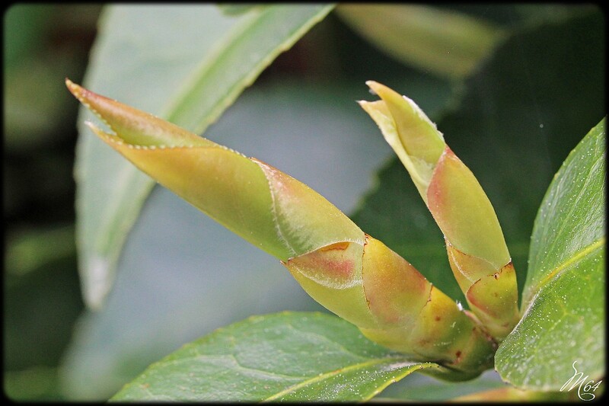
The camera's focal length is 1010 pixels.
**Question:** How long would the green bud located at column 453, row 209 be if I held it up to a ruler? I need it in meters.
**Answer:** Looks like 0.02 m.

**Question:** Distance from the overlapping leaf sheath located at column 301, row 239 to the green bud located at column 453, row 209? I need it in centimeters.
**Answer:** Just about 1 cm.

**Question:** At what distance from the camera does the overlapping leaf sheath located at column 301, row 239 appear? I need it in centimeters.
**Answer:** The depth is 7 cm.

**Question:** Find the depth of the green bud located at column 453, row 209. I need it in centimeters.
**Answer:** 7 cm or so.

